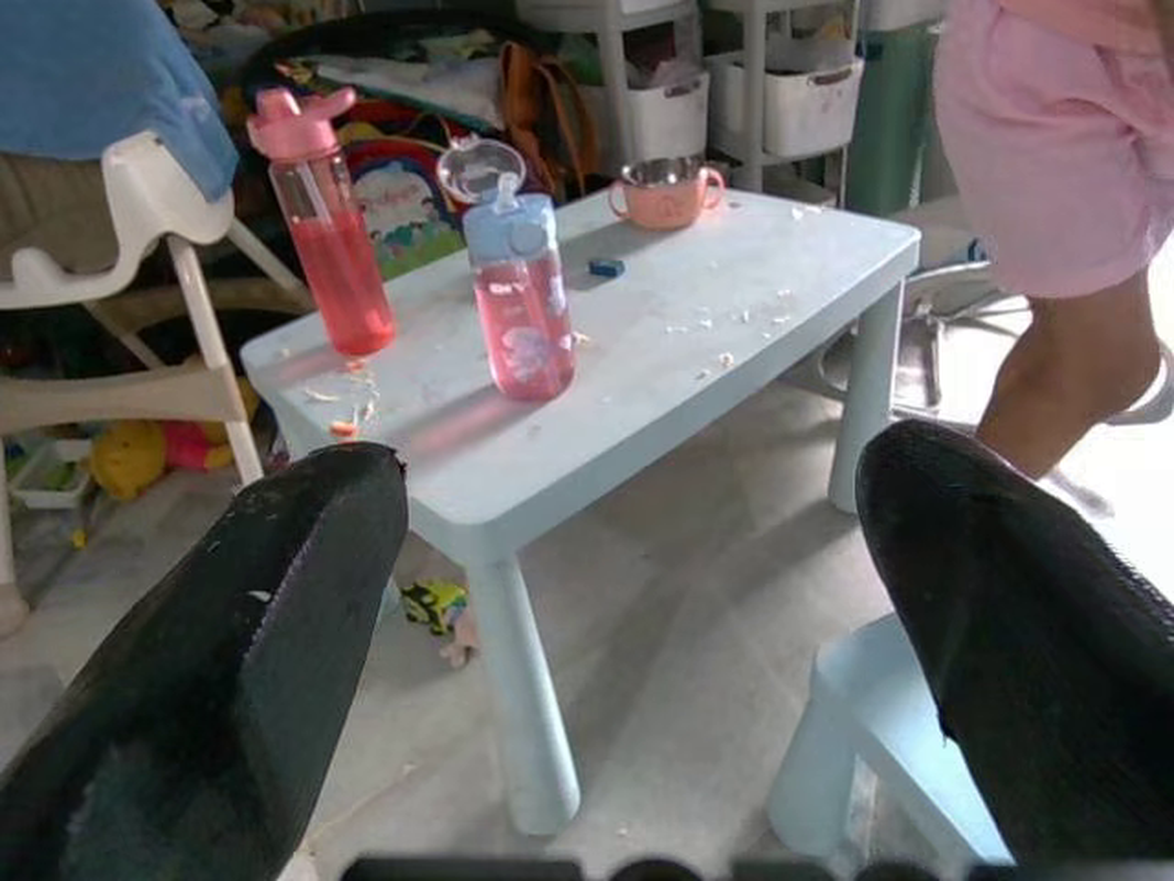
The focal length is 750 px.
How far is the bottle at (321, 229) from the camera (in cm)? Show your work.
True span ≈ 25.2 cm
Edges: (300, 104), (343, 352)
Span in pixels = sqrt((343 - 300)^2 + (352 - 104)^2) = 252 px
Depth = focal length * true span / span in pixels = 750 * 25.2 / 252 = 75.0 cm
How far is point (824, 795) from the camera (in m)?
0.737
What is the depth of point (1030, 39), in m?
0.497
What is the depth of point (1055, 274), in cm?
55.4
